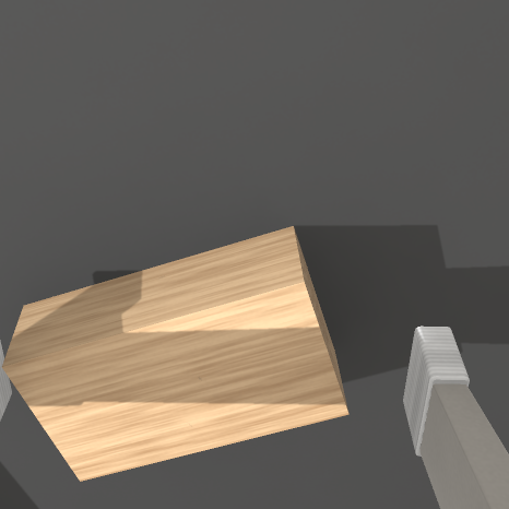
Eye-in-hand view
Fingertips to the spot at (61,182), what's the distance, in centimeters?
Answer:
5 cm
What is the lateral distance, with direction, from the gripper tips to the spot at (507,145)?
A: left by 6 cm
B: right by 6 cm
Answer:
B: right by 6 cm
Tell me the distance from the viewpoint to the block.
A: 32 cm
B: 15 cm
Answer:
B: 15 cm
